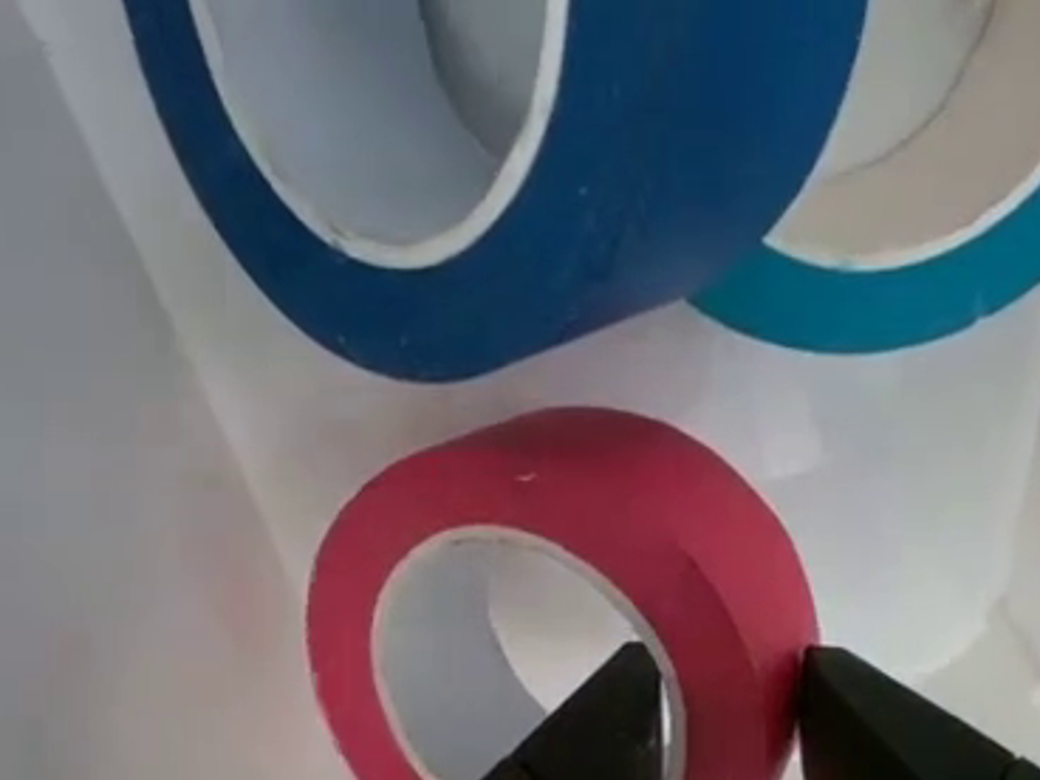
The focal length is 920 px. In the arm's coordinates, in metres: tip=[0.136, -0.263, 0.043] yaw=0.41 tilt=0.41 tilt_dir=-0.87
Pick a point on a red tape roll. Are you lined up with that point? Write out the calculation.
Red tape roll: pixel (549, 479)
Going straight down, the gripper lands at: (725, 672)
Error right in the image ≈ -0.019 m
Error up in the image ≈ 0.021 m
Image right, in the arm's axes = (cos(yaw), sin(yaw)) = (cos(0.41), sin(0.41)) = (0.917, 0.399)
Image up, in the arm's axes = (-sin(yaw), cos(yaw)) = (-0.399, 0.917)
Move = error right · image right + error up · image up = -0.019 · (0.917, 0.399) + 0.021 · (-0.399, 0.917) = (-0.026, 0.012) m
Target = tip + move = (0.136, -0.263) + (-0.026, 0.012) = (0.110, -0.251) m
Distance to move = √((-0.026)² + 0.012²) = 0.029 m
Lined up (within 0.02 m)? 0.029 ≥ 0.02, so no
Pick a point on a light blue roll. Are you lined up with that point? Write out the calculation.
Light blue roll: pixel (1004, 224)
Going straight down, the gripper lands at: (725, 672)
Error right in the image ≈ 0.032 m
Error up in the image ≈ 0.044 m
Image right, in the arm's axes = (cos(yaw), sin(yaw)) = (cos(0.41), sin(0.41)) = (0.917, 0.399)
Image up, in the arm's axes = (-sin(yaw), cos(yaw)) = (-0.399, 0.917)
Move = error right · image right + error up · image up = 0.032 · (0.917, 0.399) + 0.044 · (-0.399, 0.917) = (0.012, 0.053) m
Target = tip + move = (0.136, -0.263) + (0.012, 0.053) = (0.148, -0.210) m
Distance to move = √(0.012² + 0.053²) = 0.054 m
Lined up (within 0.02 m)? 0.054 ≥ 0.02, so no
